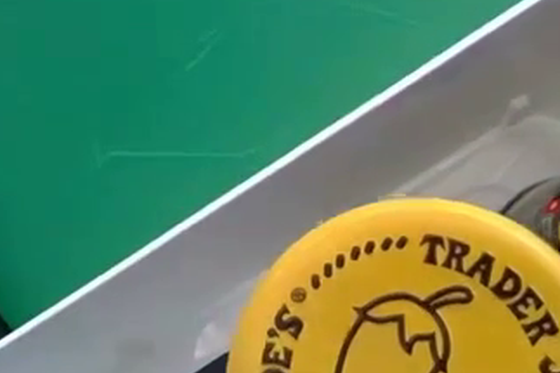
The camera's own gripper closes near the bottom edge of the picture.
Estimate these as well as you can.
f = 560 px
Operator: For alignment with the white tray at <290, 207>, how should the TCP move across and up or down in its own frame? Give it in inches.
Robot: Left 0.7 inches, then up 0.9 inches.
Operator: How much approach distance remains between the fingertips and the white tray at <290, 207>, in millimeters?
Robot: 33 millimeters.
